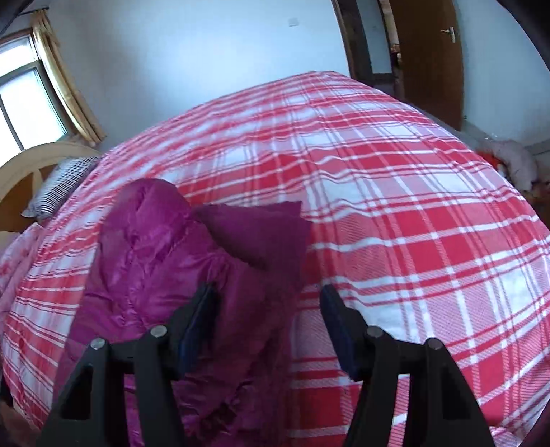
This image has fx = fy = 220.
what depth is pixel (370, 63) at
A rough figure will do. Tell me briefly.
Answer: From the lens, pixel (370, 63) is about 2698 millimeters away.
Check whether the distance from the camera to pixel (81, 164) is below 2000 millimeters.
Answer: yes
For pixel (109, 109) and pixel (255, 106), which is farther from the camera? Tell me briefly.
Answer: Of pixel (109, 109) and pixel (255, 106), the one with the larger depth is pixel (109, 109).
What distance is pixel (304, 63) from the camera at? A rough figure will do. Tell me briefly.
Answer: From where the picture was taken, pixel (304, 63) is about 1672 millimeters away.
Depth-wise, pixel (253, 191) or pixel (305, 259): which comes first? Tell me briefly.
Answer: Of pixel (253, 191) and pixel (305, 259), the camera is closer to pixel (305, 259).
So how far is pixel (109, 109) from pixel (370, 63)? A rough figure will do. Tell me briefly.
Answer: The real-world distance between pixel (109, 109) and pixel (370, 63) is approximately 3828 millimeters.
